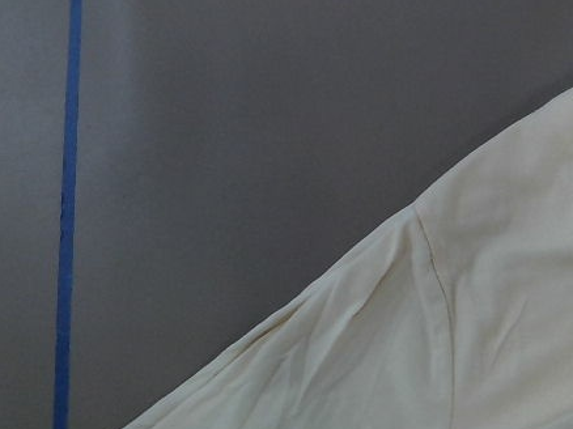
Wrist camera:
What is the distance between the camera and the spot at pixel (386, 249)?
0.295 metres
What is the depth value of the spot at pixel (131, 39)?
0.391 metres
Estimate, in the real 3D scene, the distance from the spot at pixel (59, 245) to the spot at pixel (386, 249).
0.203 metres
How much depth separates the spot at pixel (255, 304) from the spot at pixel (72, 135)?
0.068 metres
